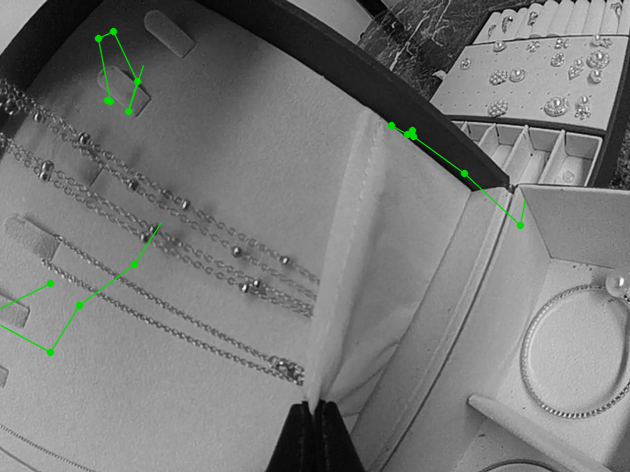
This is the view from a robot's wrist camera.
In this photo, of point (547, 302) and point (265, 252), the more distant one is point (547, 302).
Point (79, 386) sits 0.083 m from the camera.
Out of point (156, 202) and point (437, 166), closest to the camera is point (156, 202).
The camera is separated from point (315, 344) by 0.107 m.
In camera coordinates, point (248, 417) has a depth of 0.101 m.
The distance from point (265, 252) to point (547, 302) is 0.127 m.
